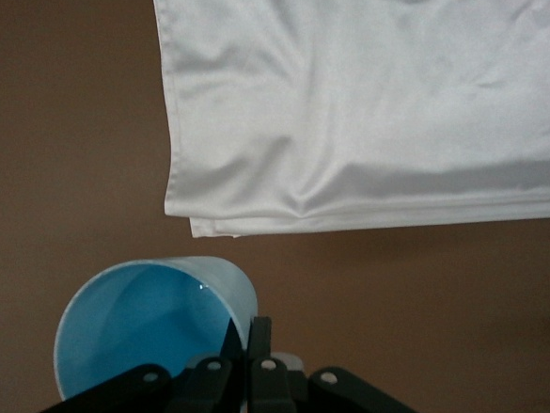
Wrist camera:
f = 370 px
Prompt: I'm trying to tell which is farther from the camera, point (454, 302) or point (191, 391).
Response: Point (454, 302)

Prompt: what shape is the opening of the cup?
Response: The opening is round, and looks like an oval from this angle.

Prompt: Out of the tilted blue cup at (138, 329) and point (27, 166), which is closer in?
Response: The tilted blue cup at (138, 329)

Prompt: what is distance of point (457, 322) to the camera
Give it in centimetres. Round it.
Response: 37 centimetres

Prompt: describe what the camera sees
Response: A black gripper is at the rim of a tilted cup with a blue inside, next to a folded white cloth on a brown surface.

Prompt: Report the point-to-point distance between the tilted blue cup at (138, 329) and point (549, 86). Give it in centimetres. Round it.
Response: 39 centimetres

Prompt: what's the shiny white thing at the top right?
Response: It's a piece of white satiny fabric.

